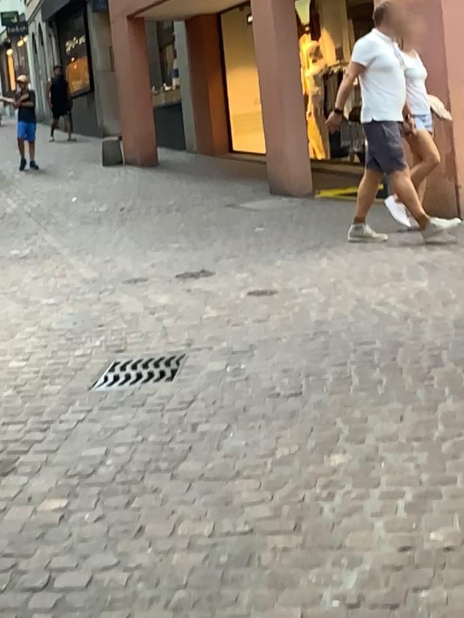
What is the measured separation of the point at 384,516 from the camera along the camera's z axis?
3.20 meters

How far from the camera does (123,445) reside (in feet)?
13.3

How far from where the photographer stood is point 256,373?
4.76m

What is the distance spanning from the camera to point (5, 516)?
3.52 meters

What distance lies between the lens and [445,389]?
14.0 ft
